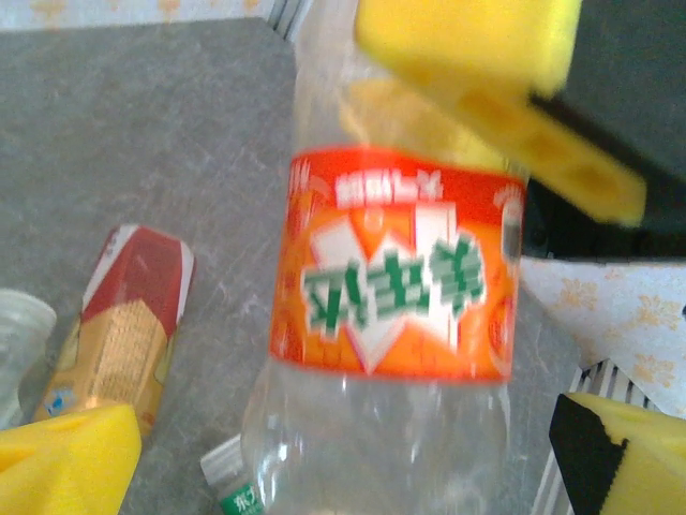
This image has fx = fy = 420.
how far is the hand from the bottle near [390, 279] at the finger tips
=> 38 millimetres
